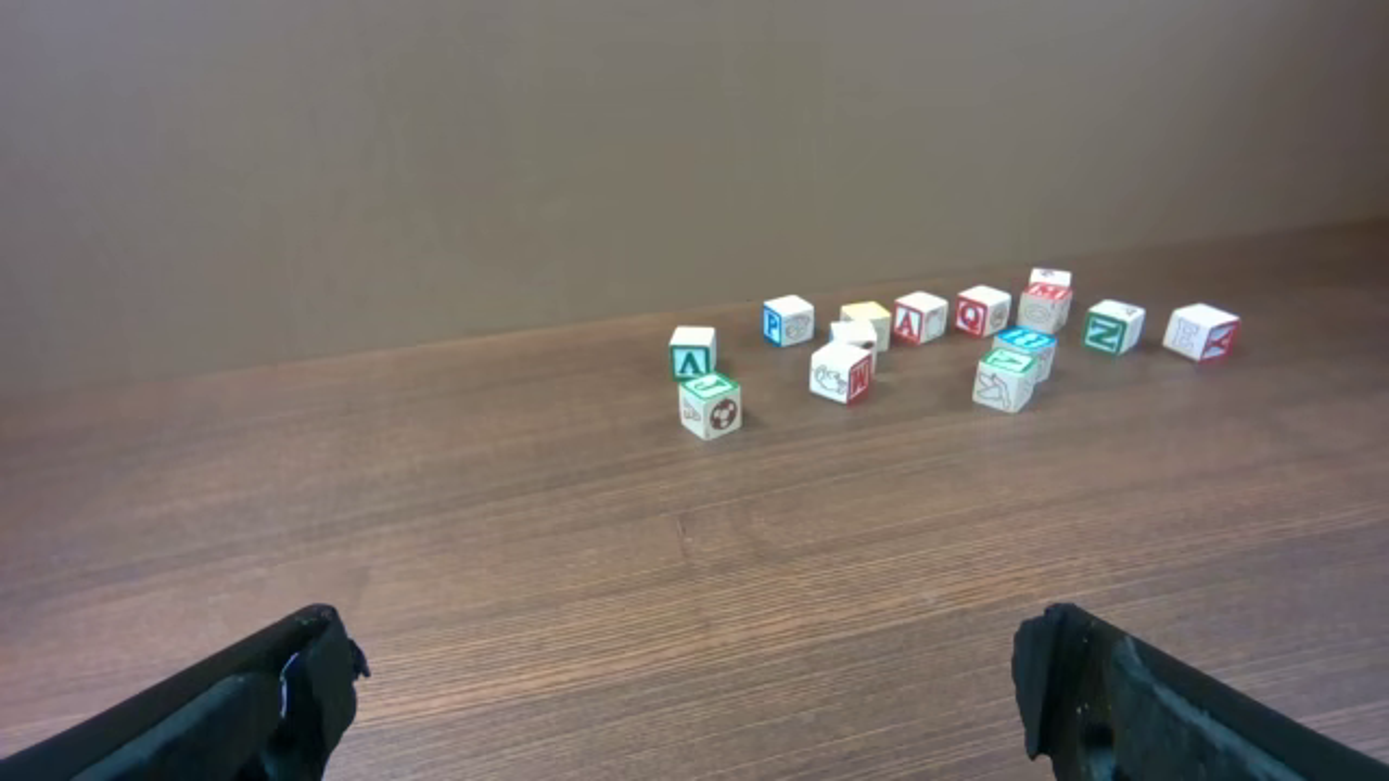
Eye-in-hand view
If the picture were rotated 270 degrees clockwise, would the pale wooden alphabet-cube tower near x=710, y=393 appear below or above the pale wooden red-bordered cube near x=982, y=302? Below
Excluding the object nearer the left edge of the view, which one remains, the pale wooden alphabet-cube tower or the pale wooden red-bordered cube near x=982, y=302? The pale wooden red-bordered cube
